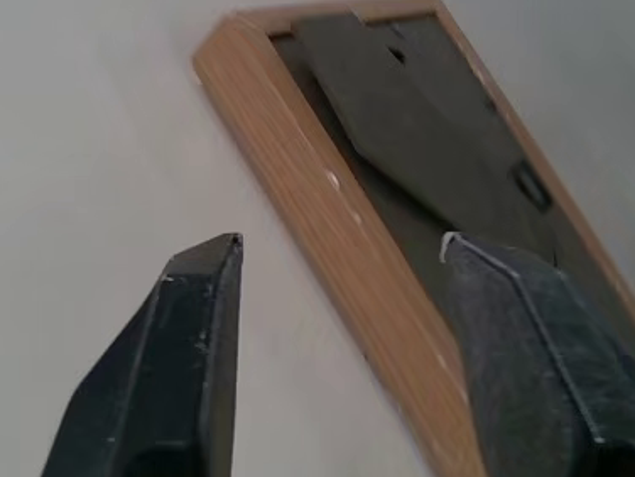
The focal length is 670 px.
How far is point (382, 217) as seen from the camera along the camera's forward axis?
7.40 inches

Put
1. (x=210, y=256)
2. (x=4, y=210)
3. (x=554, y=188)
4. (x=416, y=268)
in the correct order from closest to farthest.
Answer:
(x=210, y=256) → (x=4, y=210) → (x=416, y=268) → (x=554, y=188)

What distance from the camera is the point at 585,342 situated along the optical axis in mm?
71

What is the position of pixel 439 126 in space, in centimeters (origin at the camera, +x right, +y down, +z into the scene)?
(4.1, -3.8, 22.6)

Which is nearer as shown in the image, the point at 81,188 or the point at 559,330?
the point at 559,330

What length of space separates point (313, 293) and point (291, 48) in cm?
7.4

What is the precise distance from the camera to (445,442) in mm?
184

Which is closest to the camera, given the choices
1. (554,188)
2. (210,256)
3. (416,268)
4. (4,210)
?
(210,256)

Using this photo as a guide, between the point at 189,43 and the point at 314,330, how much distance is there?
9.6cm

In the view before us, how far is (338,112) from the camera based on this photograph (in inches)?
7.64

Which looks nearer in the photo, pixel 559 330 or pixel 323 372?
pixel 559 330

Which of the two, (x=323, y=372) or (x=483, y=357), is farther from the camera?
(x=323, y=372)

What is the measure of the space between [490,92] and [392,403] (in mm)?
142

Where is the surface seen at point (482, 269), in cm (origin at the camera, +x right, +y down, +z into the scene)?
(2.1, 0.4, 8.5)

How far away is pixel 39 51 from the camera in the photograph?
16.9cm

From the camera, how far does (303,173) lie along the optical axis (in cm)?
18.8

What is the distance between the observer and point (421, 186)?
20.1cm

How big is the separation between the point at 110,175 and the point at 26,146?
0.84 inches

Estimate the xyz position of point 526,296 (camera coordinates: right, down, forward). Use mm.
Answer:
(23, 7, 76)

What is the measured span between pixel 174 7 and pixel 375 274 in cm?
10.5

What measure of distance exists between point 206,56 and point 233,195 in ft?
0.143

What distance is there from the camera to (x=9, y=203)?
0.489 feet

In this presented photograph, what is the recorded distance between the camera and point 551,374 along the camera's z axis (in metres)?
0.067
